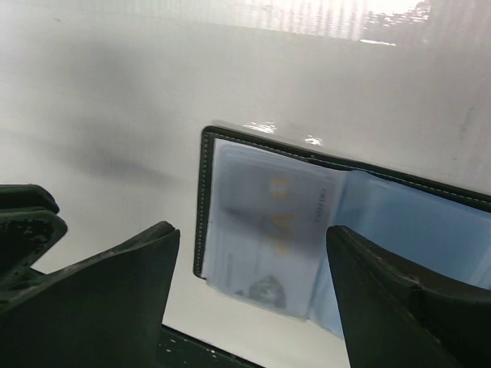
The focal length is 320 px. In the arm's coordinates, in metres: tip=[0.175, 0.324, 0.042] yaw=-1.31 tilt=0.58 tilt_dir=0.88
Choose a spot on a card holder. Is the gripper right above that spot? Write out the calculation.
Card holder: pixel (272, 196)
Spot straight below the gripper: (267, 211)
Offset right in the picture ≈ 0.002 m
Offset up in the picture ≈ 0.009 m
Picture right, in the arm's axes = (cos(yaw), sin(yaw)) = (cos(-1.31), sin(-1.31)) = (0.258, -0.966)
Picture up, in the arm's axes = (-sin(yaw), cos(yaw)) = (0.966, 0.258)
Move = offset right * picture right + offset up * picture up = 0.002 * (0.258, -0.966) + 0.009 * (0.966, 0.258) = (0.009, 0.000) m
Goal = tip + move = (0.175, 0.324) + (0.009, 0.000) = (0.184, 0.324) m
Length of the move = sqrt(0.009^2 + 0.000^2) = 0.009 m
Lined up (within 0.02 m)? 0.009 < 0.02, so yes
